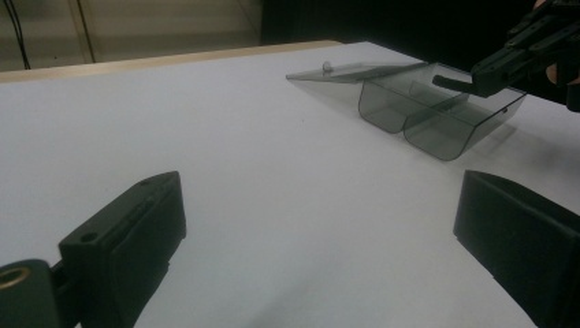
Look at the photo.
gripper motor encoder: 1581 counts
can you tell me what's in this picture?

a see-through box with its lid open sits on a white tabletop, with dark gripper fingers at the lower left and right and another dark robotic-looking part reaching in from the upper right.

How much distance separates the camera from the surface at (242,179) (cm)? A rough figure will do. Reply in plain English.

The surface at (242,179) has a depth from the camera of 23 centimeters.

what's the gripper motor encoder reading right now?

the gripper motor encoder reads 1581 counts.

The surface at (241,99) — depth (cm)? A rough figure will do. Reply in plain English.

Seen from the camera, the surface at (241,99) lies at a depth of 34 centimeters.

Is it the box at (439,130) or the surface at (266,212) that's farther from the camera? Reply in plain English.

Comparing how far the box at (439,130) and the surface at (266,212) are from the camera, the farther is the box at (439,130).

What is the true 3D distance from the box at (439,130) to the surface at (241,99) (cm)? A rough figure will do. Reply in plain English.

Between the box at (439,130) and the surface at (241,99), the distance is 21 centimeters.

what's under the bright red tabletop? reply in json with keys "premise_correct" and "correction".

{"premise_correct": false, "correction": "the tabletop is white, not bright red, and what's under it can't be seen"}

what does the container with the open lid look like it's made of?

clear, greyish plastic

